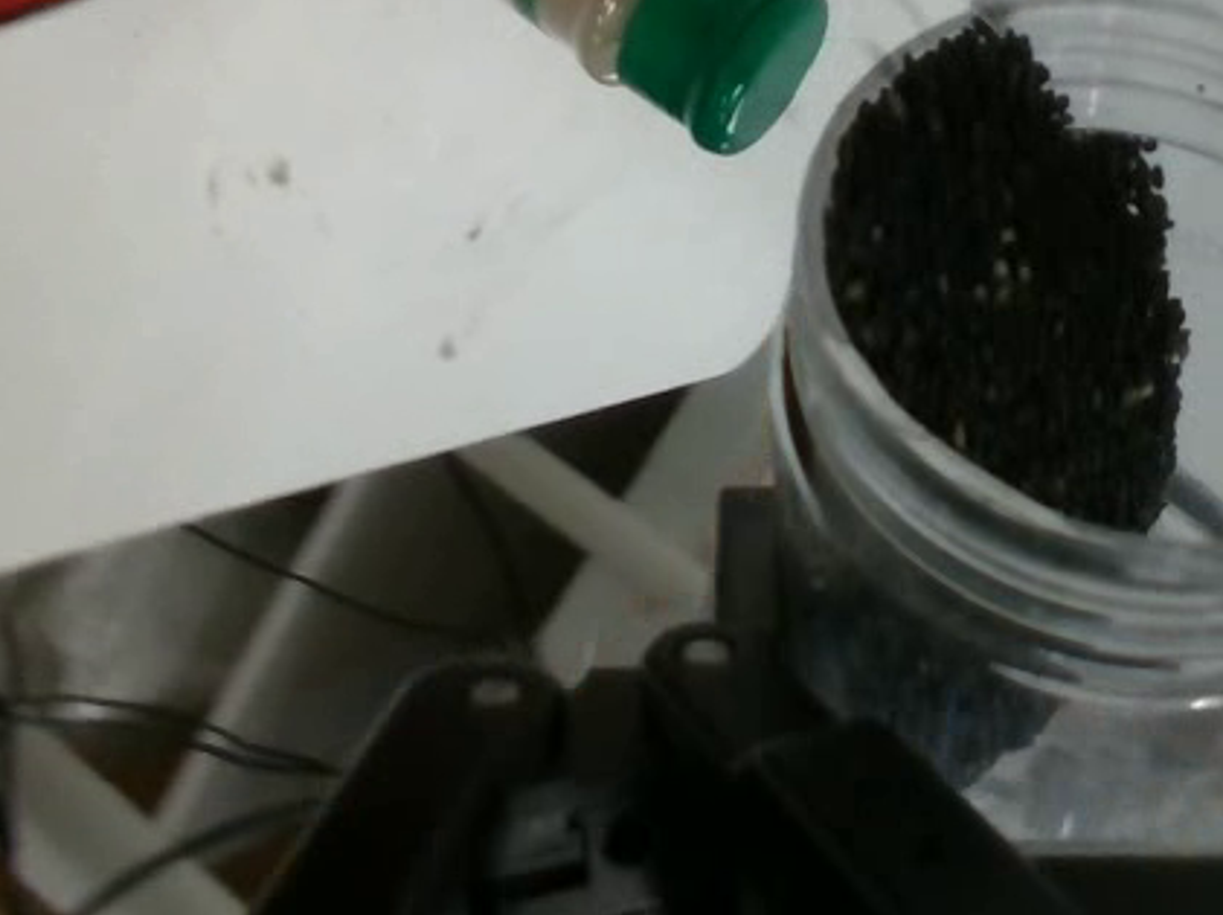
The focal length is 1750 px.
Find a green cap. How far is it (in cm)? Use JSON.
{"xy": [724, 30], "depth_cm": 30.6}
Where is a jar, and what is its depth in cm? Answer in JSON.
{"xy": [1114, 684], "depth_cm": 14.9}
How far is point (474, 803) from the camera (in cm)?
12.4
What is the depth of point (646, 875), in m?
0.142
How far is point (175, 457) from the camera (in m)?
0.434
